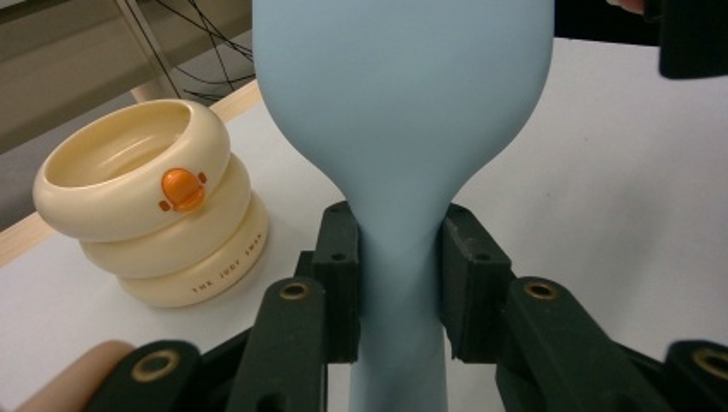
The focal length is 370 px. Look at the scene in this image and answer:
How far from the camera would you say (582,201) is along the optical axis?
250 mm

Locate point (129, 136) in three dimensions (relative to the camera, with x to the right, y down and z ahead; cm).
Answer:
(-14.9, -4.4, 23.6)

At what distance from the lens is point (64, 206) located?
0.181m

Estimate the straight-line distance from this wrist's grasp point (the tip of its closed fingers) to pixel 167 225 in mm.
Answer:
138

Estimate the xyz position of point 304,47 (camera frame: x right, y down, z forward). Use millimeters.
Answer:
(-11, -30, 71)

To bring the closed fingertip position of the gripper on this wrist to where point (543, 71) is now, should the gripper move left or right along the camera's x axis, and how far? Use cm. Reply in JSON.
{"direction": "right", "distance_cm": 2.5}

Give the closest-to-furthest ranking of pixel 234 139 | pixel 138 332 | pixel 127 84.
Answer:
pixel 138 332 < pixel 234 139 < pixel 127 84

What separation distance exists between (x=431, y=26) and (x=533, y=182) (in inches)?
9.13

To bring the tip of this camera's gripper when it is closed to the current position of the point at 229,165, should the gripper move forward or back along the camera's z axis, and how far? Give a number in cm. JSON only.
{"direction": "forward", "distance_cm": 11.6}

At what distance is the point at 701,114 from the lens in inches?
11.44

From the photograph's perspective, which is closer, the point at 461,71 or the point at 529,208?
the point at 461,71

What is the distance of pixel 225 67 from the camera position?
1634mm

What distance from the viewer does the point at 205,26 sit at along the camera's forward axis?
4.747 ft

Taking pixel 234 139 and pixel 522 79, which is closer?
pixel 522 79

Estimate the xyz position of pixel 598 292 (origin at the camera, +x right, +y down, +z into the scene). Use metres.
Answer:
(0.130, 0.048, 0.205)

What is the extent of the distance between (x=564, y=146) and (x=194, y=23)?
1545 mm

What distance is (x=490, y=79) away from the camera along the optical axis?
0.230 ft

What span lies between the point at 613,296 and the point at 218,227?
0.735 ft

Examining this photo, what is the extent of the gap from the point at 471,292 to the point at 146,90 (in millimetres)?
1826

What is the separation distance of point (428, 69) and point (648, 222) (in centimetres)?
23.4

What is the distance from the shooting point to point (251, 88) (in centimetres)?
49.9

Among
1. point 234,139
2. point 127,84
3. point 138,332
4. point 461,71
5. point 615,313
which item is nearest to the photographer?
point 461,71

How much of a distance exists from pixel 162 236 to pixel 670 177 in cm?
32.3

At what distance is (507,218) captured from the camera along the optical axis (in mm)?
251

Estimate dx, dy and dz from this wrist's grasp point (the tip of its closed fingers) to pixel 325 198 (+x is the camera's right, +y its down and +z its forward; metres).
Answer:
(-0.040, -0.014, 0.181)

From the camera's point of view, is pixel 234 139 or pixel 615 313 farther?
pixel 234 139

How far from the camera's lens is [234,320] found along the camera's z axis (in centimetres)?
23.1
